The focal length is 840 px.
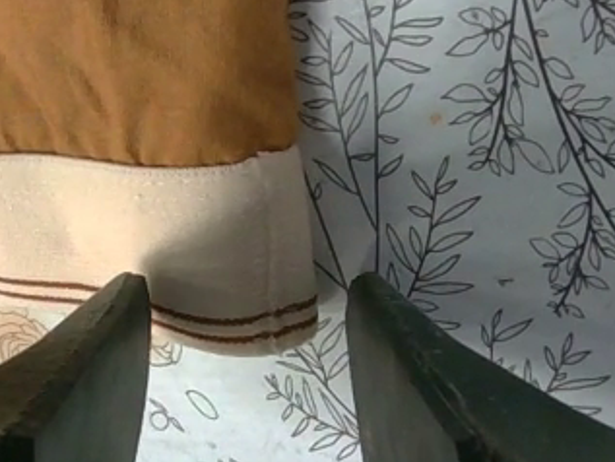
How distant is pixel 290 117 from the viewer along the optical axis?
0.449 ft

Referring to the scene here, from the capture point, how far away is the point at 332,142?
144 mm

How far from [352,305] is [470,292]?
0.02 metres

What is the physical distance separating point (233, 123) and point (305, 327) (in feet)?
0.14

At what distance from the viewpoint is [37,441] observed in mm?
76

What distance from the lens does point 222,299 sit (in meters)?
0.15

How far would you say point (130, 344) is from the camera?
4.81 inches

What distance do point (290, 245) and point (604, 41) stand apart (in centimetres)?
5.9

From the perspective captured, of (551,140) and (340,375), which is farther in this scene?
(340,375)

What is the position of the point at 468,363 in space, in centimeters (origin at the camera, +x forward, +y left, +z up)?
(10.2, -1.9, -1.6)

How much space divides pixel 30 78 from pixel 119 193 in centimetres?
2.6

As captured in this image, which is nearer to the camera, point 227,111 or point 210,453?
point 227,111

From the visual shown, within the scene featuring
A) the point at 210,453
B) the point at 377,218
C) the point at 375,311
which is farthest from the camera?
the point at 210,453

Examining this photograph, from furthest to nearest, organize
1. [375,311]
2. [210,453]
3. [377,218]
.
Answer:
1. [210,453]
2. [377,218]
3. [375,311]

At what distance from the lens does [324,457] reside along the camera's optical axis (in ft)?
0.57

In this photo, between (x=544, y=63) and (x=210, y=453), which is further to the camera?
(x=210, y=453)

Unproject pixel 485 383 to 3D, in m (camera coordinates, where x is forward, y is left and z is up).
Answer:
(0.095, -0.020, -0.017)

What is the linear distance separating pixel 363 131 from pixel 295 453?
0.07m

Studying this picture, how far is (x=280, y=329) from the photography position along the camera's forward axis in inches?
5.94

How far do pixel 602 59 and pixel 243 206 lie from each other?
0.195ft

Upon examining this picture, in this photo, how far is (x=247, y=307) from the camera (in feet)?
0.49

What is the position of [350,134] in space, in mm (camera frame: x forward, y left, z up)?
(142, -7, 16)

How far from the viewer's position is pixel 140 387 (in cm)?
13.2
